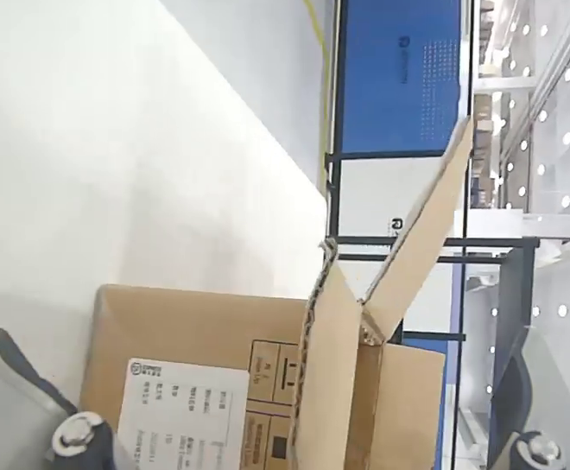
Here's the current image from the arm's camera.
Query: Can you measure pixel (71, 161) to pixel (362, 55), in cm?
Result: 356 cm
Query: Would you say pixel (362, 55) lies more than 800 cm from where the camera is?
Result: No
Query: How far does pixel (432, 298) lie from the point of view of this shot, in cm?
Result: 299 cm
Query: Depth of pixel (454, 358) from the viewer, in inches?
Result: 114 in
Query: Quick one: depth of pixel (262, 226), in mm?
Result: 516 mm
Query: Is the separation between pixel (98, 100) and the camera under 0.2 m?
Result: No
